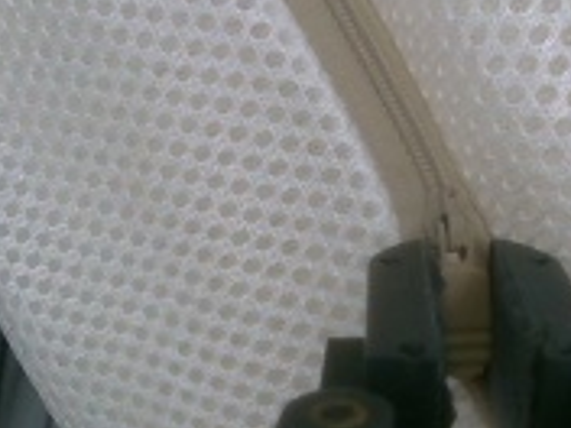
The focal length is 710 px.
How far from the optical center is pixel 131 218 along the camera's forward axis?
11.1cm

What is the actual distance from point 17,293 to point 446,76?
0.076 meters

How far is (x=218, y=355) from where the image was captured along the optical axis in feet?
0.357

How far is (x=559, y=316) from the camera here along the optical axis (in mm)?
78

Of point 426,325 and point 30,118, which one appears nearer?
point 426,325

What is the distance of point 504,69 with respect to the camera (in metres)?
0.116

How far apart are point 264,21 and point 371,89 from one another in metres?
0.018

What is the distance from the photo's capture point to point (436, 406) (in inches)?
2.86

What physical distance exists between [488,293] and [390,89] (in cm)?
3.4

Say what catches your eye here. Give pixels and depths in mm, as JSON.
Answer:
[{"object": "beige zipper", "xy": [355, 40], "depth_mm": 104}]

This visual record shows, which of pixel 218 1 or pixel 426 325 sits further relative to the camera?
pixel 218 1

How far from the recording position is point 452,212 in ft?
0.352

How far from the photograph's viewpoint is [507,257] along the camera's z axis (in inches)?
3.77

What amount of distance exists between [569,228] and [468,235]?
16mm

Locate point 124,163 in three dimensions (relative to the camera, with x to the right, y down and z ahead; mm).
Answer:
(-23, -7, 110)

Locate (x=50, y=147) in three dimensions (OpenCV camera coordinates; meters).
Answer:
(-0.035, -0.010, 0.115)

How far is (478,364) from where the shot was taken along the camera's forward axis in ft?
0.323
